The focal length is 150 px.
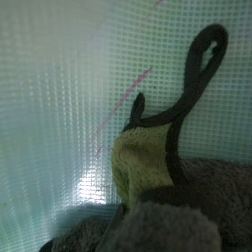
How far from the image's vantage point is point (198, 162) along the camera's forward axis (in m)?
0.093

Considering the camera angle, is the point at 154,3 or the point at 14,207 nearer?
the point at 154,3

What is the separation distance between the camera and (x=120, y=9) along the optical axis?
0.084m

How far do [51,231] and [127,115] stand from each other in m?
0.097

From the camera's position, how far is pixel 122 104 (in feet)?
0.306

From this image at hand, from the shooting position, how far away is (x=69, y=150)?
0.102m

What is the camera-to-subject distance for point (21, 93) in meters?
0.096

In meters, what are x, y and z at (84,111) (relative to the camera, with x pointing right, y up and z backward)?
(-0.026, 0.008, -0.096)

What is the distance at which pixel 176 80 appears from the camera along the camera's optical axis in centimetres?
8.9

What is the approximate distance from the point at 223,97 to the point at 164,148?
0.148 ft

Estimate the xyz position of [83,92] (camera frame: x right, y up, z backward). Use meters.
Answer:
(-0.026, 0.019, -0.094)

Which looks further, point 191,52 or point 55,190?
point 55,190

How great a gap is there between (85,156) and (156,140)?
4.8cm

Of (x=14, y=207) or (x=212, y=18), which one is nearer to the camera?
(x=212, y=18)

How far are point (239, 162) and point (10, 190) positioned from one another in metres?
0.151

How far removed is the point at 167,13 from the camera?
8.3 centimetres

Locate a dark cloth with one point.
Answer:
(236, 187)

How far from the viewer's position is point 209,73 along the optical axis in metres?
0.084
